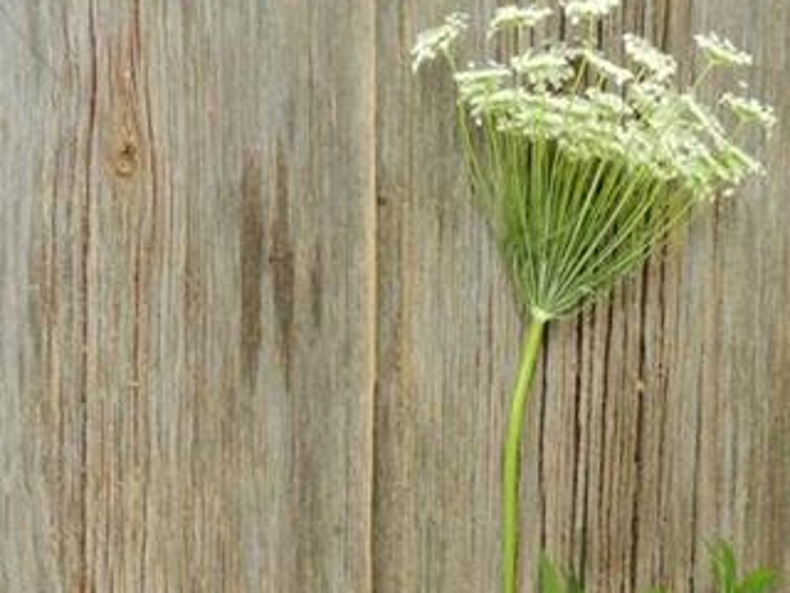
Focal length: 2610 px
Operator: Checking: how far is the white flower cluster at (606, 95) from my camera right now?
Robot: 76.1 cm
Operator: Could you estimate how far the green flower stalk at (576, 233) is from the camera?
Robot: 77.6 cm
